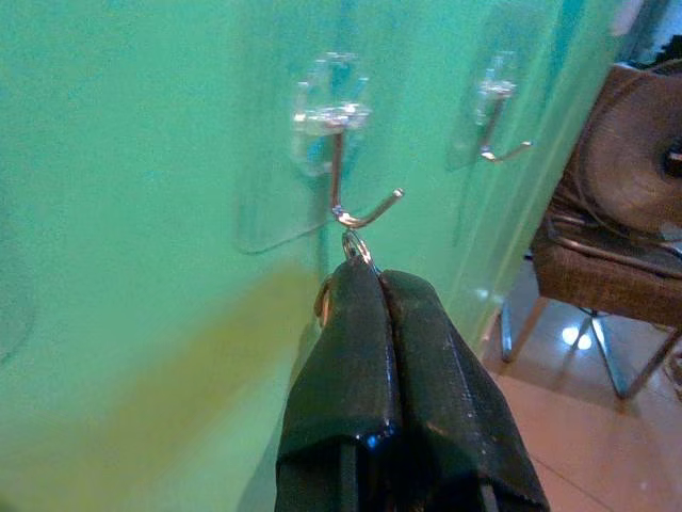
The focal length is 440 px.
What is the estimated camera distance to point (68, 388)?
0.248ft

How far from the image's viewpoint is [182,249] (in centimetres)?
8.1

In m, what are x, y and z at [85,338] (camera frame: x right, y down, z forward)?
(-0.044, 0.014, 0.074)

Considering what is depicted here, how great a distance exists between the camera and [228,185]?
8.3 cm

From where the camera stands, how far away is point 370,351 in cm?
6.7

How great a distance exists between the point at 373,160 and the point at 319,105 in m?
0.028

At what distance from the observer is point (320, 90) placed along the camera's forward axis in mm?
91

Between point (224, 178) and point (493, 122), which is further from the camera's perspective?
point (493, 122)

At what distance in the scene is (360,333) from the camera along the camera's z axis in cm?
7.1

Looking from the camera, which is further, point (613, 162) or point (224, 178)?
point (613, 162)

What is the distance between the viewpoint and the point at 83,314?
72mm

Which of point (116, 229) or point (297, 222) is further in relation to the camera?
point (297, 222)

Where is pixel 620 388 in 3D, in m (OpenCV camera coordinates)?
(0.787, 0.376, 1.218)

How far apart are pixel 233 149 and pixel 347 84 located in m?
0.032

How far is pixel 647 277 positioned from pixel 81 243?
4.031 feet

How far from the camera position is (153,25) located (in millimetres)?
60

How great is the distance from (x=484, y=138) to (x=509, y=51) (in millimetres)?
33
